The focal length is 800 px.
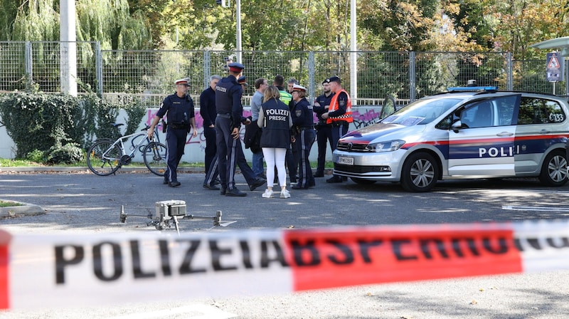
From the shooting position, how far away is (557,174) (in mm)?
13656

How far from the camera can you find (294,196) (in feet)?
40.0

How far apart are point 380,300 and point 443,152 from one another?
726 cm

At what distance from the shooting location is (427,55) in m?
20.6

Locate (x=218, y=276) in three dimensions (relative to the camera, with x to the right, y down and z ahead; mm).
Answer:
(-259, 460, 3145)

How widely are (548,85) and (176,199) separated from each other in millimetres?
13209

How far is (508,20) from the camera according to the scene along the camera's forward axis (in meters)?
33.3

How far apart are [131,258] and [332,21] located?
126 feet

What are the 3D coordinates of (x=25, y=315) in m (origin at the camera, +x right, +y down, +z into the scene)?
(-1.75, 1.05, 5.43)

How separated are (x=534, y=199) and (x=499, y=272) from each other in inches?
354

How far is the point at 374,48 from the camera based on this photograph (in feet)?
143

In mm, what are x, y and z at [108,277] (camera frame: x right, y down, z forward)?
(-655, 438, 2977)

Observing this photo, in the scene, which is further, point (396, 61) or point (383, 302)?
point (396, 61)

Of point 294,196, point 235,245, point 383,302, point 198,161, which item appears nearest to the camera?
point 235,245

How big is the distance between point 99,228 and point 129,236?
6.06 metres

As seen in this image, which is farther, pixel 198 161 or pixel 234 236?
pixel 198 161

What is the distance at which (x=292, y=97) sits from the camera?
13.3m

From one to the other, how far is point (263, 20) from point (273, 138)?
98.9 feet

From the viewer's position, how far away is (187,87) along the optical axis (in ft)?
44.8

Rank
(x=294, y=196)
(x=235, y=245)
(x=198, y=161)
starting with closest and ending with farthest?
(x=235, y=245), (x=294, y=196), (x=198, y=161)

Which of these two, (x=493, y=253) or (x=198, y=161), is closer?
(x=493, y=253)

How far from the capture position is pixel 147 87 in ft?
64.9

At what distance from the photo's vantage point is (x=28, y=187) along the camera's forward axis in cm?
1358
